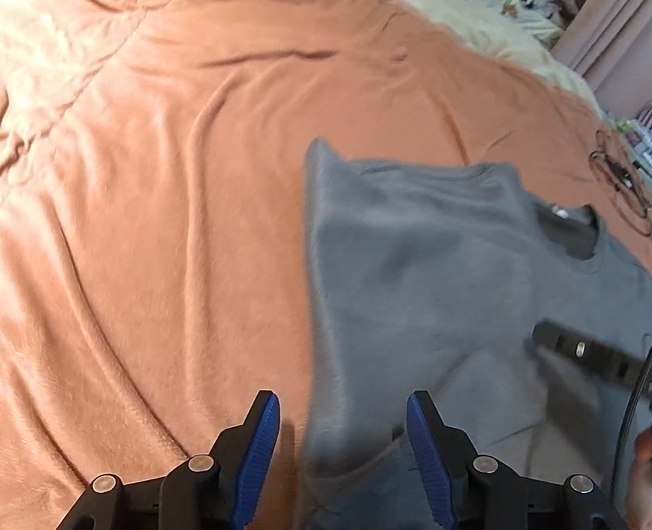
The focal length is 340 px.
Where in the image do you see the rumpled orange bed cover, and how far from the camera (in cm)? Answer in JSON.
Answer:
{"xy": [116, 203], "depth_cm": 18.9}

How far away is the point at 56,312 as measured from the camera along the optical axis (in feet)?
0.46

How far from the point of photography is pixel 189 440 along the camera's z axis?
0.13 metres

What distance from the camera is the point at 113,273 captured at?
16.4cm

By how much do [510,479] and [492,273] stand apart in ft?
0.64

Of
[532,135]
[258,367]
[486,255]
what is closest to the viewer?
[258,367]

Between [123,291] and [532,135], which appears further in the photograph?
[532,135]

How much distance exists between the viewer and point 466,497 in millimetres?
59

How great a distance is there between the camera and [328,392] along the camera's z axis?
0.16m

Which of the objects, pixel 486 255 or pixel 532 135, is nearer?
pixel 486 255

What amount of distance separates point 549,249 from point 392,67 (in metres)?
0.29

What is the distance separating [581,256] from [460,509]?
1.135 ft

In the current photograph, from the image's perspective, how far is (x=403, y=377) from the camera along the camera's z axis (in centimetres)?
17.4

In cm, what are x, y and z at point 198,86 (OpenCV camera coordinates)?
(-12.1, -17.3, 27.7)

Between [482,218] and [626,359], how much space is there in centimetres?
16.7

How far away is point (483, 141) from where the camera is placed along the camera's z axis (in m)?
0.34

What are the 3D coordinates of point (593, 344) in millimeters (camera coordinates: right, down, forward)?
(152, 40, 144)

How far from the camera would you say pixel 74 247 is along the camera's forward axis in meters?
0.17
